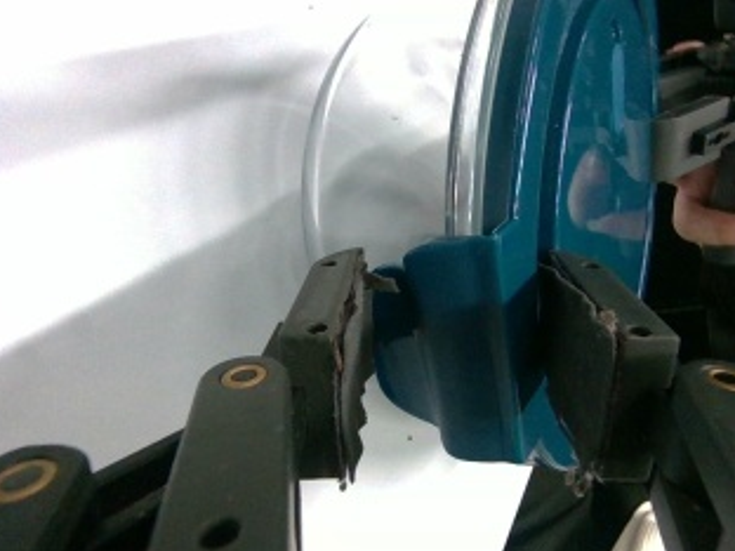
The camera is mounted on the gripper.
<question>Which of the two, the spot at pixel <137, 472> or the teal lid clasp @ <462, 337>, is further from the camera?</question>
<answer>The teal lid clasp @ <462, 337>, by depth.</answer>
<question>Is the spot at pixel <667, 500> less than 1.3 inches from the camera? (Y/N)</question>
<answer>N</answer>
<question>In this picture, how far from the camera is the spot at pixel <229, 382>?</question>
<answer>It's 2.7 inches away.</answer>
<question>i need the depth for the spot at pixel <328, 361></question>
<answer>About 2.9 inches from the camera.</answer>
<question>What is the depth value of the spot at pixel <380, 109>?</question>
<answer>About 8.4 inches from the camera.</answer>
